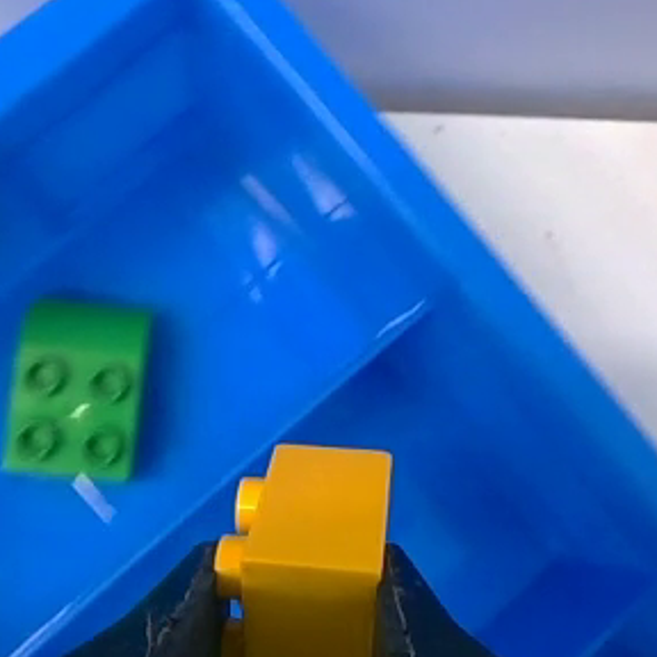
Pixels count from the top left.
**Pulled directly away from the camera, would the yellow lego at (304, 560) lead the way ahead of the green lego at (80, 354)?**
no

**If I want a cropped picture showing the green lego at (80, 354) without the yellow lego at (304, 560), should I cut from the right or left side?**
right

**If sunlight bounced off a mirror at the yellow lego at (304, 560) and landed on the green lego at (80, 354), which way in the frame would the reflected light travel, right or left?**
left

**With a dark bar growing down from the image's top, would the green lego at (80, 354) stay uncovered longer than the yellow lego at (304, 560)?**
no

